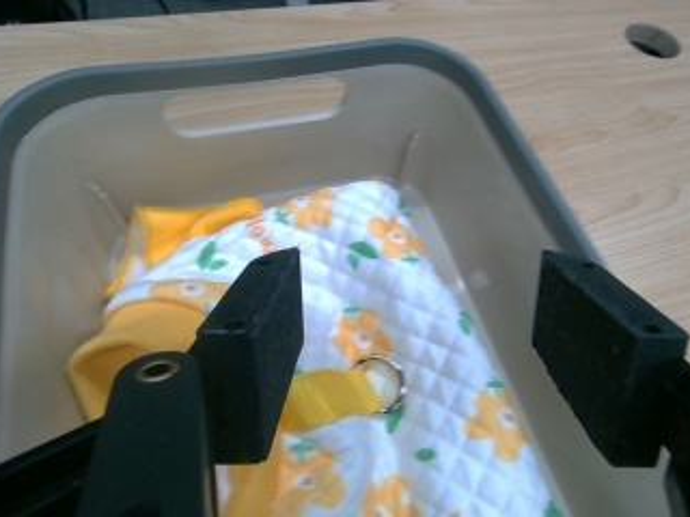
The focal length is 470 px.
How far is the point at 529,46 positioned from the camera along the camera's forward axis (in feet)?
1.212

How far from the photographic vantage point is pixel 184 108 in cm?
29.2

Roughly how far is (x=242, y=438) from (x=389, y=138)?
0.204 m

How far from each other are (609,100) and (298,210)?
0.274m

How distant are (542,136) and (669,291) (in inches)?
5.11

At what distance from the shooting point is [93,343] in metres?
0.168

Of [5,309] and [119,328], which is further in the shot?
[119,328]

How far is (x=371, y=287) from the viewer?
0.205 metres

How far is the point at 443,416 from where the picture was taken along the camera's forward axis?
181 millimetres

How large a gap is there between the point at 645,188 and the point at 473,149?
162mm

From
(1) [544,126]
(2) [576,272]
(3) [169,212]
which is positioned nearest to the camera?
(2) [576,272]

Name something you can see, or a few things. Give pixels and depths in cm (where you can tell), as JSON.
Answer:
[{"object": "grey bin", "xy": [479, 110], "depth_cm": 20.6}, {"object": "small metal ring", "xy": [382, 382]}, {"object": "quilted flower-print garment", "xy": [425, 324], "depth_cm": 19.5}]

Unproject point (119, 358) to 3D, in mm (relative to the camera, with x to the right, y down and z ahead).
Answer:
(-79, 35, 170)

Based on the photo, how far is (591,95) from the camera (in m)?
0.343

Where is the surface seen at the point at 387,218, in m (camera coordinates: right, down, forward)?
(0.020, -0.019, 0.217)

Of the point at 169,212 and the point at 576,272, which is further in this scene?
the point at 169,212

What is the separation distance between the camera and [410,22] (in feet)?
1.224

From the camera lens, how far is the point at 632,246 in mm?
272
